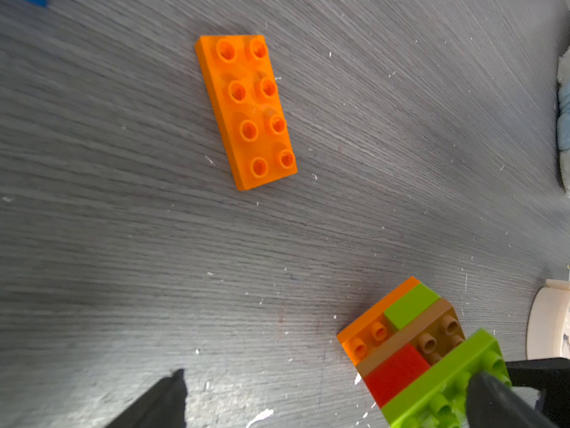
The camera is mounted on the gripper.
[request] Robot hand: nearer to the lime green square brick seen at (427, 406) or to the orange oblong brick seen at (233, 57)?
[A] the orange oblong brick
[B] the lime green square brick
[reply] [B]
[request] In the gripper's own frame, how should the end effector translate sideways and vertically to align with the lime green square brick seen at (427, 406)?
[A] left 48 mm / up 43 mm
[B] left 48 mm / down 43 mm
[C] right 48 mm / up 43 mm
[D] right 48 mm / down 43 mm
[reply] [D]
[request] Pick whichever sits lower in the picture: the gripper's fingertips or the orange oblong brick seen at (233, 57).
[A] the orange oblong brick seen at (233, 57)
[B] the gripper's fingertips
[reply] [B]
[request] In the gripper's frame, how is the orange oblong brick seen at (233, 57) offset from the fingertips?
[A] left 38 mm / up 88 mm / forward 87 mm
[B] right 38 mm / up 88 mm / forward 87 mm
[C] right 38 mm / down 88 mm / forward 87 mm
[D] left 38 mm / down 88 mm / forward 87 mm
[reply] [A]
